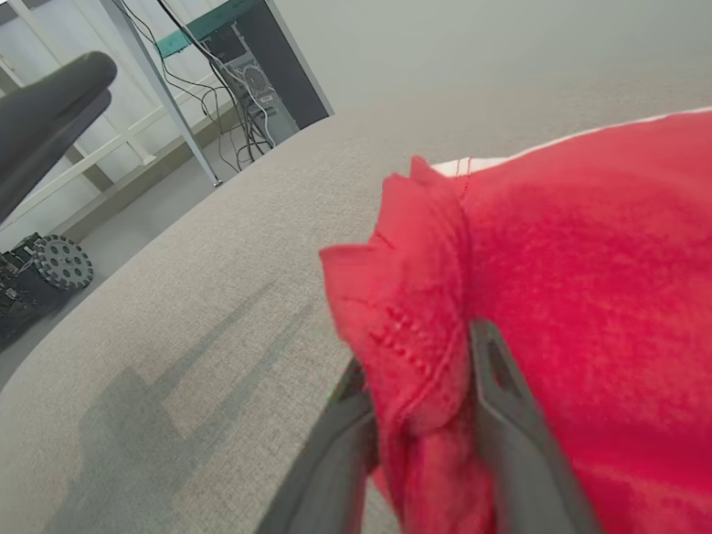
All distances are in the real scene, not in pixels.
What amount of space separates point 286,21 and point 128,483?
897 millimetres

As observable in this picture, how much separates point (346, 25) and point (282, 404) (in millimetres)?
788

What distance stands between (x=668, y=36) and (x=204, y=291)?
0.567 metres

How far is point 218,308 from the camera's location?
29.4cm

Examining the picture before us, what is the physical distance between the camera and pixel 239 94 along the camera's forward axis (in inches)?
56.47

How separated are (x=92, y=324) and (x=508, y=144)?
363 mm

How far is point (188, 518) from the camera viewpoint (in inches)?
7.20

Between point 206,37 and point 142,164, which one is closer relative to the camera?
point 206,37

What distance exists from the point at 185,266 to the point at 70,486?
0.181 m

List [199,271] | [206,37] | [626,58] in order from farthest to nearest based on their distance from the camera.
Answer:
1. [206,37]
2. [626,58]
3. [199,271]

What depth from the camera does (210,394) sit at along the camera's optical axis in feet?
0.759

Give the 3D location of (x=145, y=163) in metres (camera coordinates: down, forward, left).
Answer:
(-0.402, 1.920, 0.813)

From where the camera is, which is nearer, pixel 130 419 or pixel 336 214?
pixel 130 419

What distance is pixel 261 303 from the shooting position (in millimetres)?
269

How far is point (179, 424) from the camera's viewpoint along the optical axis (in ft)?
0.754

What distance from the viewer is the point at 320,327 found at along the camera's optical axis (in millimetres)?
219

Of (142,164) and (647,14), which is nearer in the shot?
(647,14)

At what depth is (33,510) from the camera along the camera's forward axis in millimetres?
253

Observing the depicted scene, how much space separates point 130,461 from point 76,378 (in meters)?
0.139

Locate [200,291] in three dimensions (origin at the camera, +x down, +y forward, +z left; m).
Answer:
(0.017, 0.331, 0.107)

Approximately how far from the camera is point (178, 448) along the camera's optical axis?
0.217 m

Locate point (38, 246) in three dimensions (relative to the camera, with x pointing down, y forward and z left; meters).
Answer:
(-0.056, 1.458, 0.924)

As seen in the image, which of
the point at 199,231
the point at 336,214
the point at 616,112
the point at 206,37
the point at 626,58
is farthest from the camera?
the point at 206,37
